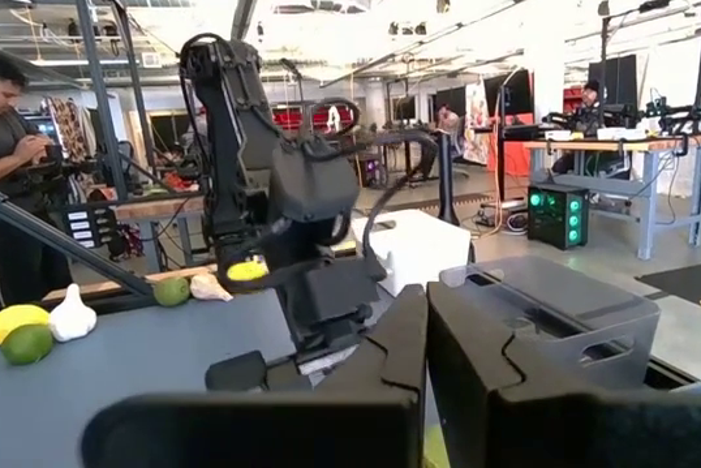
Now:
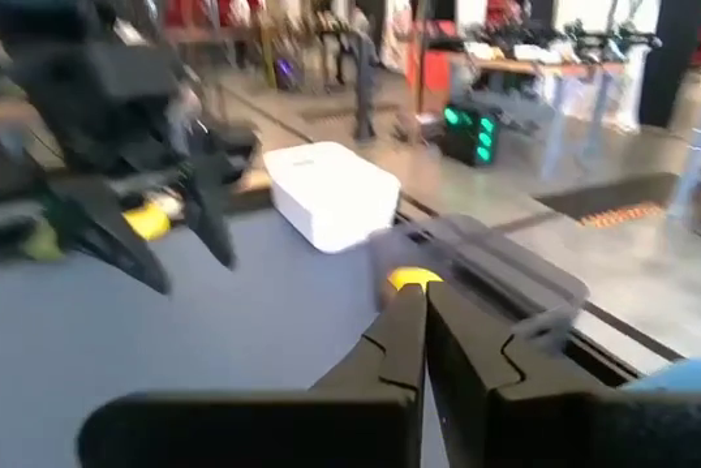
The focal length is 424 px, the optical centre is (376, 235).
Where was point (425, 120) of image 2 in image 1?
[509, 206]
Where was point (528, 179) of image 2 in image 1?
[627, 259]
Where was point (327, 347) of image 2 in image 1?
hidden
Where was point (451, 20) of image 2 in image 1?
[530, 112]
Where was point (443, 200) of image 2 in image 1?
hidden
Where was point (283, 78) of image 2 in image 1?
[370, 177]
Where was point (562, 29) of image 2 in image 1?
[644, 107]
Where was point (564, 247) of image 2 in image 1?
[677, 328]
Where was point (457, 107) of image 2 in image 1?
[541, 191]
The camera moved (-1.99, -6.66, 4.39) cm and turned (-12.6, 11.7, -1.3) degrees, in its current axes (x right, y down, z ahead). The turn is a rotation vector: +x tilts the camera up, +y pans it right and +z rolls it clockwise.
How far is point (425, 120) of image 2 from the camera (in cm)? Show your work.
Match in image 1: (509, 206)
Lens distortion: small
Without the rotation = (509, 206) rotated by (12.6, -11.7, 1.3) degrees = (423, 114)
Parallax in y = 114 - 120 = -6 px, too small to triangulate
Depth by eye: about 427.6 cm
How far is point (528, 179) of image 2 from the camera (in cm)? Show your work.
Match in image 1: (627, 259)
Lens distortion: small
Without the rotation = (627, 259) rotated by (12.6, -11.7, 1.3) degrees = (523, 171)
Parallax in y = 171 - 179 = -8 px, too small to triangulate
Depth by eye: about 336.9 cm
